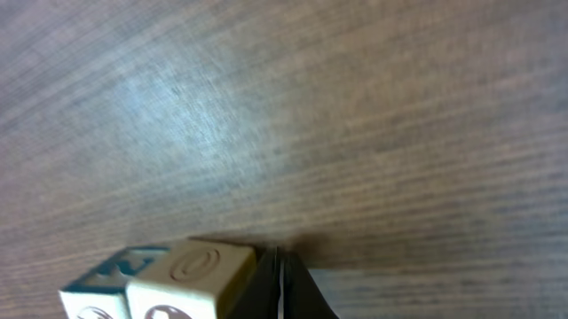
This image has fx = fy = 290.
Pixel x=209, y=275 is 2.1 cm above the table.
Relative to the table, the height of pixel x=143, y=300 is 3.0 cm.
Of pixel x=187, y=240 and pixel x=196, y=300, pixel x=196, y=300 is higher.
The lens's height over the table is 8.6 cm.
